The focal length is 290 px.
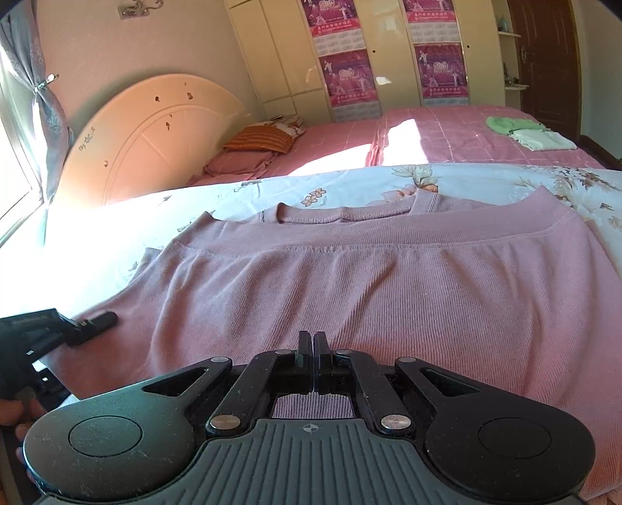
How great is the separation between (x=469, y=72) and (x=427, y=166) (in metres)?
2.144

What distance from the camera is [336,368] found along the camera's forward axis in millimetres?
96

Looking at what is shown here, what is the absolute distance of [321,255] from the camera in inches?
9.43

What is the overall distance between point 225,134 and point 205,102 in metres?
0.263

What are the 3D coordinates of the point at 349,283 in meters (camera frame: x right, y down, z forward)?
(0.028, 0.011, 0.209)

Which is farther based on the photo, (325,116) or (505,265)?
(325,116)

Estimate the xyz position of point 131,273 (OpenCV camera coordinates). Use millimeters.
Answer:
(-247, 6, 345)

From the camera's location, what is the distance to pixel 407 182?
0.325 m

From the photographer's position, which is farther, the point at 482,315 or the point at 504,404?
the point at 482,315

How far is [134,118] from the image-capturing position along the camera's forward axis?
99.8 cm

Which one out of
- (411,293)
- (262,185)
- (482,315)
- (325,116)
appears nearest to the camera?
(482,315)

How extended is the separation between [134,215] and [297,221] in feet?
1.241

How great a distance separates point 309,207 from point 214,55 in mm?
1991

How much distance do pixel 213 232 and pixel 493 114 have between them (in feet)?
5.385

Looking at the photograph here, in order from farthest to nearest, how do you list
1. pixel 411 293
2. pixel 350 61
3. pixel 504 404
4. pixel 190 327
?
pixel 350 61
pixel 190 327
pixel 411 293
pixel 504 404

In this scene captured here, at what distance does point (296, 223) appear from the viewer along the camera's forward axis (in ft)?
1.040

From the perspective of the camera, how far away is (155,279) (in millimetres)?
291

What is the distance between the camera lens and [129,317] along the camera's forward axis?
26.1cm

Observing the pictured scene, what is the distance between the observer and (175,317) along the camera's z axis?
23.9 cm

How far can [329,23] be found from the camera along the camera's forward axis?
5.221ft

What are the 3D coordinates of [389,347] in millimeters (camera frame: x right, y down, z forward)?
(46, 45, 160)

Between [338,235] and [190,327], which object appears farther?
[338,235]

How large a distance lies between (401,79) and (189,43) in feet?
5.065
